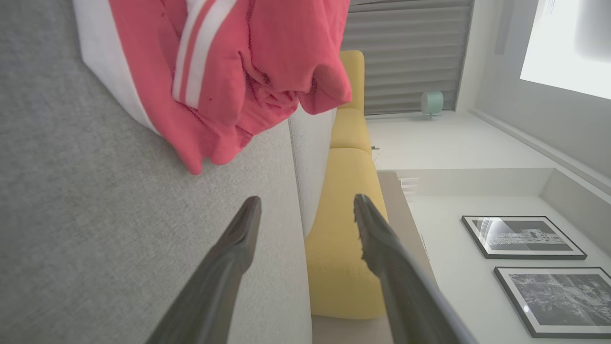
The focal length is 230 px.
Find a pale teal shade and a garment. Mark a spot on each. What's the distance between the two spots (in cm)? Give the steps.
Pale teal shade: pixel (431, 101), depth ≈ 298.1 cm
Garment: pixel (226, 62), depth ≈ 11.9 cm
Difference across the image ≈ 194.2 cm
Depth difference = 298.1 - 11.9 = 286.2 cm
Distance = sqrt(difference across the image^2 + depth difference^2) = sqrt(194.2^2 + 286.2^2) = 345.9 cm
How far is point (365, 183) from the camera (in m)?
1.272
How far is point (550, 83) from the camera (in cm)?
211.6
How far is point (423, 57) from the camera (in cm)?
322.1
